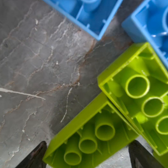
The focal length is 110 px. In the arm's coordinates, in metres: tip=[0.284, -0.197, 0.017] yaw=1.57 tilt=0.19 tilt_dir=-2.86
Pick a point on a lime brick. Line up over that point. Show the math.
Lime brick: pixel (90, 142)
Spot straight below the gripper: (88, 149)
Gap right in the image ≈ 0.003 m
Gap up in the image ≈ 0.017 m
Image right, in the arm's axes = (cos(yaw), sin(yaw)) = (cos(1.57), sin(1.57)) = (0.001, 1.000)
Image up, in the arm's axes = (-sin(yaw), cos(yaw)) = (-1.000, 0.001)
Move = gap right × image right + gap up × image up = 0.003 × (0.001, 1.000) + 0.017 × (-1.000, 0.001) = (-0.017, 0.003) m
Target = tip + move = (0.284, -0.197) + (-0.017, 0.003) = (0.267, -0.194) m
Length of the move = √((-0.017)² + 0.003²) = 0.017 m
Already lined up (within 0.02 m)? 0.017 < 0.02, so yes
